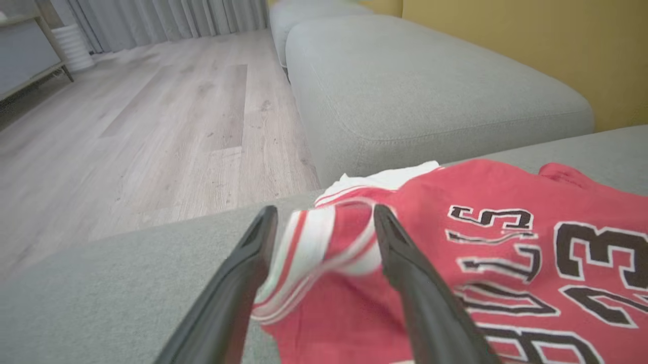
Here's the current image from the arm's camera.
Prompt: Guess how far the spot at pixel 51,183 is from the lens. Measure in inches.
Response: It's about 36.8 in away.

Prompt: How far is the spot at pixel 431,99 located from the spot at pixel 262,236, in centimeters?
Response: Best guess: 48.2 cm.

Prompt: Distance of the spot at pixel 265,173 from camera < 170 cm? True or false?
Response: True

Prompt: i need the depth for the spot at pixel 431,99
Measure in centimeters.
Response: I'd say 46.6 cm.

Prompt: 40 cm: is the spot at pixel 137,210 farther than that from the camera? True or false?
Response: True

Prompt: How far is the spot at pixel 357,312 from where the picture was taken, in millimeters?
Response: I'd say 144 mm.

